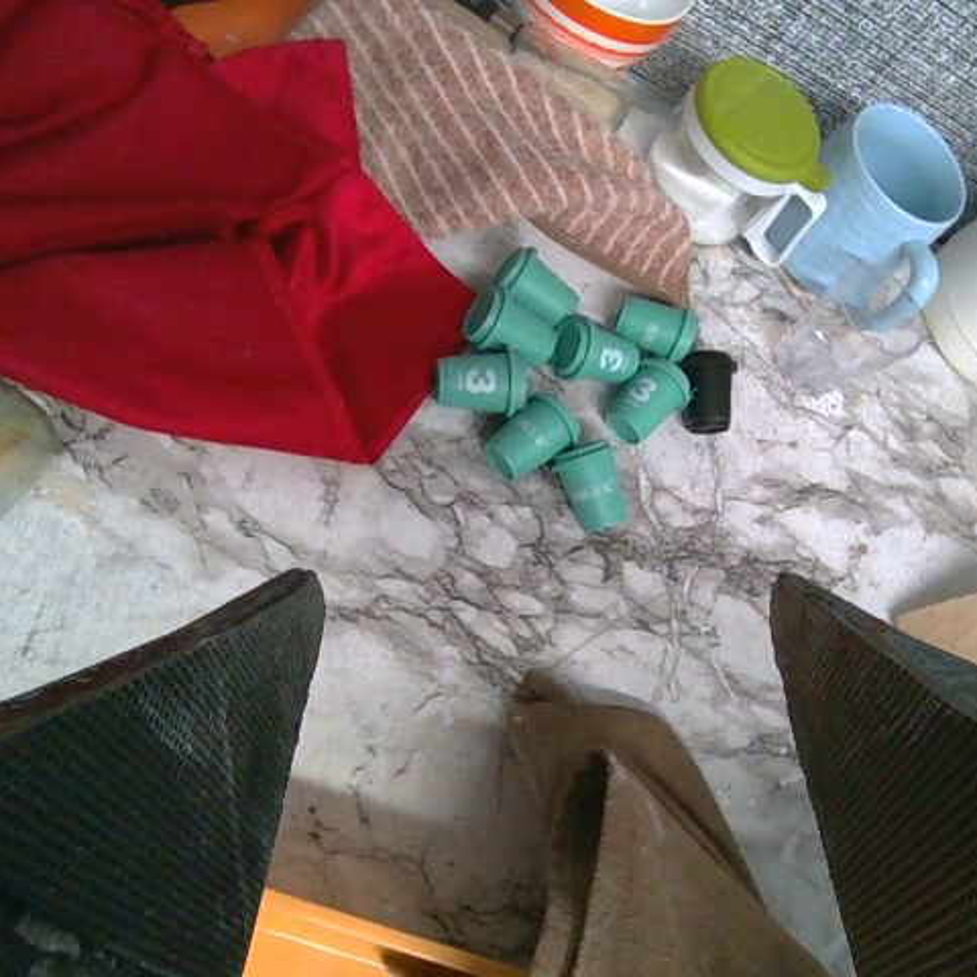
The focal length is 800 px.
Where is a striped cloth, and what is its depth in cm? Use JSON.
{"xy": [491, 143], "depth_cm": 41.7}
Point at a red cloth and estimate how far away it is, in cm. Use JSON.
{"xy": [145, 224], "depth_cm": 35.3}
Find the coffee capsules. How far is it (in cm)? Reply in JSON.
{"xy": [599, 351], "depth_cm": 42.5}
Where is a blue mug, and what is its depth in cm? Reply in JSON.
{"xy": [888, 204], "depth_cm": 46.5}
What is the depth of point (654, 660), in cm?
41.5
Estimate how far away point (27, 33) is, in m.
0.361
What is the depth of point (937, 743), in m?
0.085
